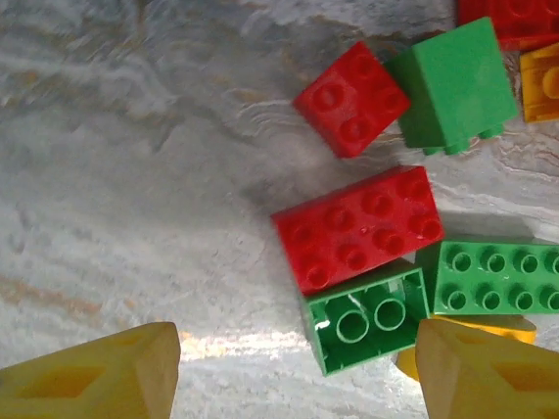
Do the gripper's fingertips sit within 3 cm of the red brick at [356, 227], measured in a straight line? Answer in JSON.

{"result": false}

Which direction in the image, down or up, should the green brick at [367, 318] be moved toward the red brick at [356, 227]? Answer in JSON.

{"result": "up"}

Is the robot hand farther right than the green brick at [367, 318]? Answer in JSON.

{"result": false}

